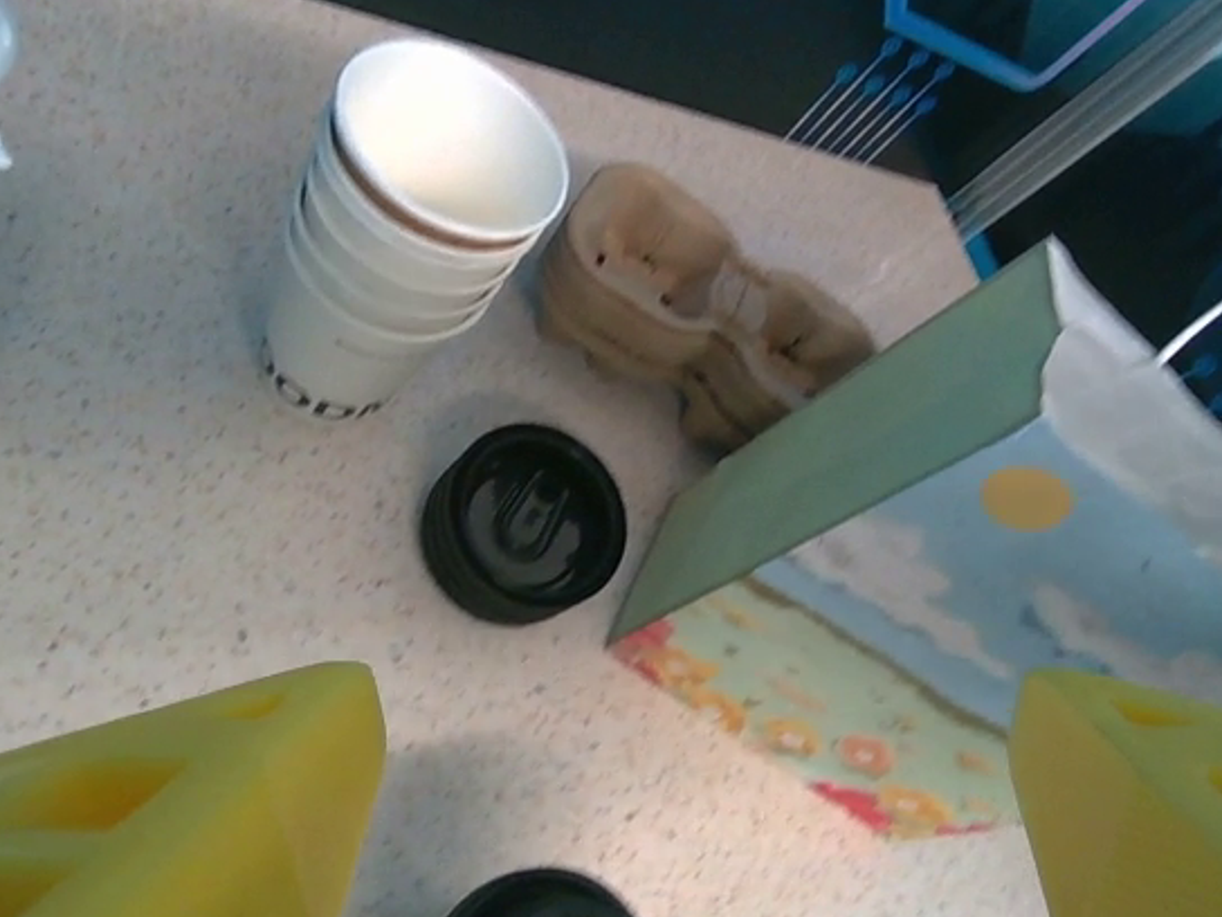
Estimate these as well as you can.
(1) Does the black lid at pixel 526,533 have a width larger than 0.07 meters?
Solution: yes
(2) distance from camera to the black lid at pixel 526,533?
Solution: approx. 0.414 meters
